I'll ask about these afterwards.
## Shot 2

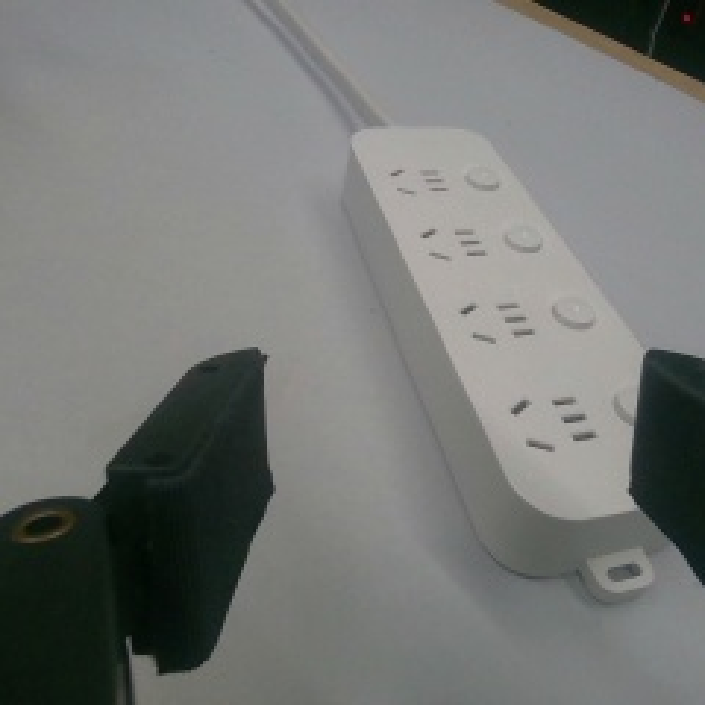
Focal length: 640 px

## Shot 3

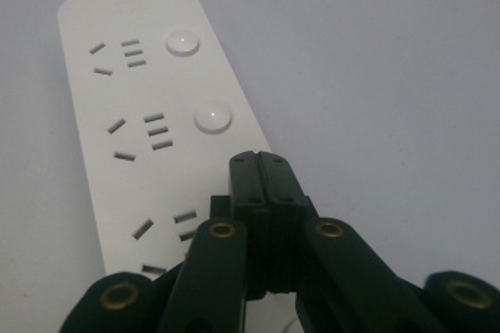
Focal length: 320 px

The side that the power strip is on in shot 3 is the left.
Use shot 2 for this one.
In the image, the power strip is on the right.
